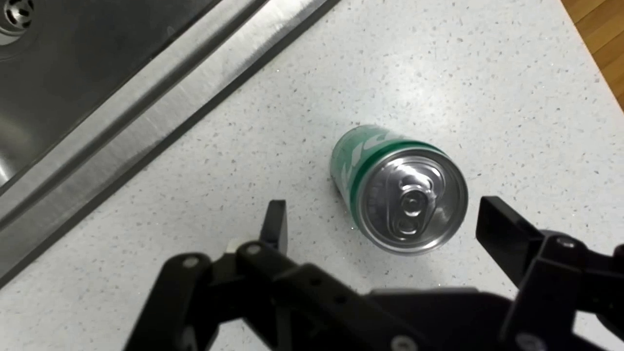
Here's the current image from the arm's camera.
| closer one (the sink at x=170, y=104, point x=554, y=163) | sink at x=170, y=104 |
| closer one (point x=66, y=34, the table at x=243, y=170) | table at x=243, y=170 |
| closer one (point x=217, y=324, point x=562, y=14) | point x=217, y=324 |
| point x=334, y=144 depth (from camera) (mm) | 276 |
